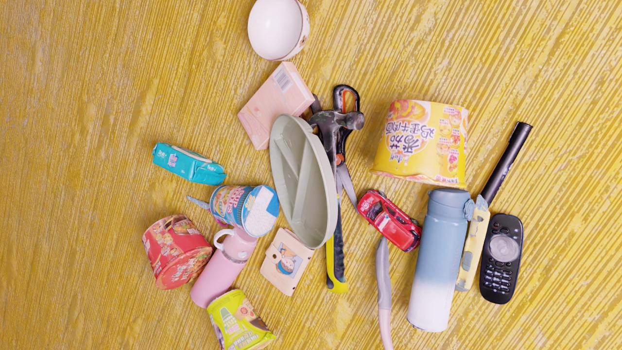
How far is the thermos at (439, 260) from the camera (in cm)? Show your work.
Edges: (453, 188), (427, 331)
Physical size across the view ~ 22.1 cm
Size in the image = sqrt((453 - 427)**2 + (331 - 188)**2) = 145 px
Focal length ~ 450 px
Distance from the camera = focal length * physical size / size in the image = 450 * 22.1 / 145 = 68.6 cm
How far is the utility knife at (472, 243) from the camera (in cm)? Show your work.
Edges: (482, 196), (466, 291)
Physical size across the view ~ 14.5 cm
Size in the image = sqrt((482 - 466)**2 + (291 - 196)**2) = 96 px
Distance from the camera = focal length * physical size / size in the image = 450 * 14.5 / 96 = 68.0 cm
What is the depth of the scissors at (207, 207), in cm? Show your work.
Edges: (187, 195), (226, 226)
Physical size across the view ~ 10.7 cm
Size in the image = sqrt((226 - 187)**2 + (226 - 195)**2) = 50 px
Distance from the camera = focal length * physical size / size in the image = 450 * 10.7 / 50 = 96.3 cm
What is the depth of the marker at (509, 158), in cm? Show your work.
Edges: (525, 123), (485, 200)
Physical size across the view ~ 12.4 cm
Size in the image = sqrt((525 - 485)**2 + (200 - 123)**2) = 87 px
Distance from the camera = focal length * physical size / size in the image = 450 * 12.4 / 87 = 64.1 cm
